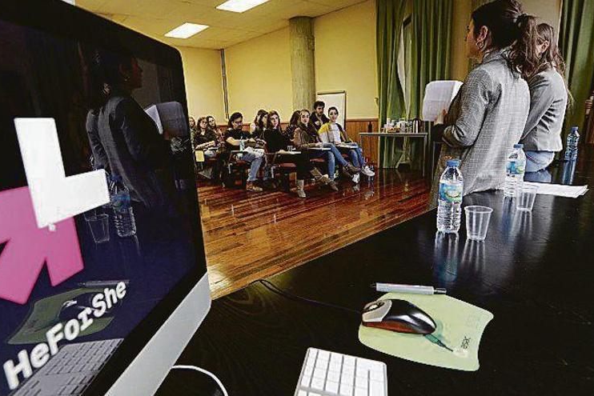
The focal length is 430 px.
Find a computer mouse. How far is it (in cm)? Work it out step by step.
Position in the image: (397, 317)
Edges: (363, 311), (436, 326)
Size in pixels = sqrt((436 - 363)^2 + (326 - 311)^2) = 75 px
Physical size ≈ 11.6 cm
Depth = focal length * physical size / size in pixels = 430 * 11.6 / 75 = 66.5 cm
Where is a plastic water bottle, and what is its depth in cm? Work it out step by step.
Position in the image: (450, 198)
Edges: (447, 232), (453, 159)
Size in pixels = sqrt((453 - 447)^2 + (232 - 159)^2) = 73 px
Physical size ≈ 18.5 cm
Depth = focal length * physical size / size in pixels = 430 * 18.5 / 73 = 109.0 cm
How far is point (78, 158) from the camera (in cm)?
44.4
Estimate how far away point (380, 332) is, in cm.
67.3
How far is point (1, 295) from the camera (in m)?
0.370
